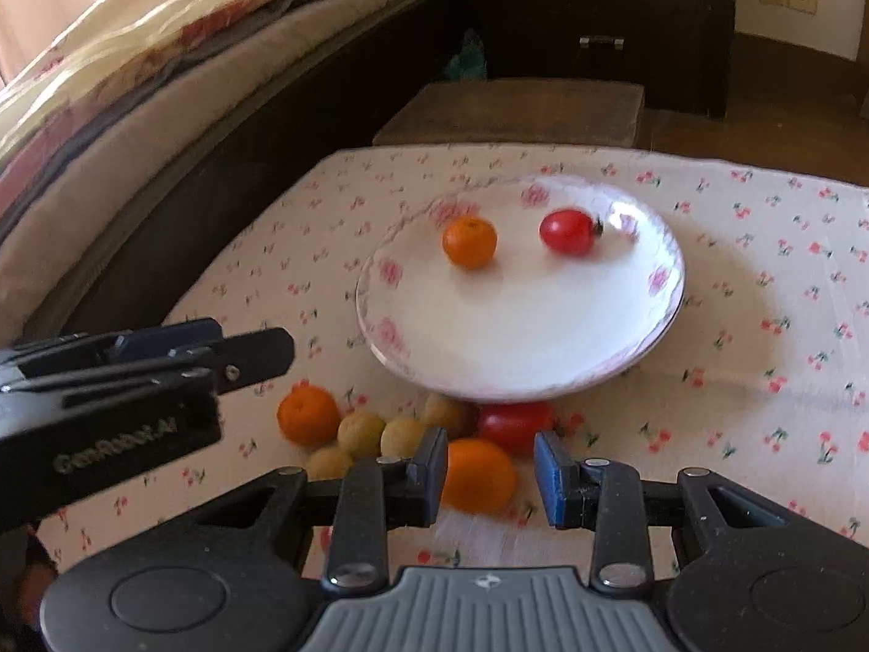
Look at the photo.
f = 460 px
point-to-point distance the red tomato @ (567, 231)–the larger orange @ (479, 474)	15.9 centimetres
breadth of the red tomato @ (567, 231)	3.6 centimetres
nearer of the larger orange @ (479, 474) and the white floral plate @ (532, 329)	the larger orange
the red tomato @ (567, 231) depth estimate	27.2 centimetres
